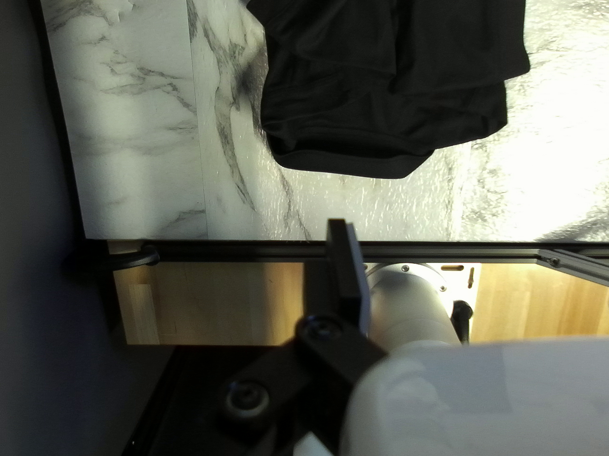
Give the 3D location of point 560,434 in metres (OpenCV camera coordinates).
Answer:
(0.034, 0.027, 0.063)

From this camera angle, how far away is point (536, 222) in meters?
0.575

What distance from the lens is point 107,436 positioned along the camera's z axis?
2.286 ft

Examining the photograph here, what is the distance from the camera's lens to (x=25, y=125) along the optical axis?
0.505 meters

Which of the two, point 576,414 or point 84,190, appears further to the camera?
point 84,190

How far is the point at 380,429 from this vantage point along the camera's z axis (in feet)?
0.216

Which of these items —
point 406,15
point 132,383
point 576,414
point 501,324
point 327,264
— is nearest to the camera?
point 576,414

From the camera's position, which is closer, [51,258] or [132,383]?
[51,258]

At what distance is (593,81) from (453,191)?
17.8 cm

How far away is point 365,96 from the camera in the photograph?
50.4cm

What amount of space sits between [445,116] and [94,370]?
566 mm

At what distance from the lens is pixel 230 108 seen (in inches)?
21.10

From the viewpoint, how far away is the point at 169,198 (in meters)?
0.577

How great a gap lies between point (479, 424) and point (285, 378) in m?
0.042

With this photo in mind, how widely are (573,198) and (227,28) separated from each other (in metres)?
0.434

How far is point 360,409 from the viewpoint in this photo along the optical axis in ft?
0.234

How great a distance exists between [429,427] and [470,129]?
50.5 centimetres

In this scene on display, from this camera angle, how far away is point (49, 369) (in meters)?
0.548

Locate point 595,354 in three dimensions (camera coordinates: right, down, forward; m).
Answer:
(0.046, 0.020, 0.076)

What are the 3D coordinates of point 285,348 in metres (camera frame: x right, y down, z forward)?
(-0.004, 0.026, 0.103)

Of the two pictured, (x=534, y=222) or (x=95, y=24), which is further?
(x=534, y=222)

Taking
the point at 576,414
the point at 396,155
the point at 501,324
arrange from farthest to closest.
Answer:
1. the point at 501,324
2. the point at 396,155
3. the point at 576,414

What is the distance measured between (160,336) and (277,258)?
21.8cm
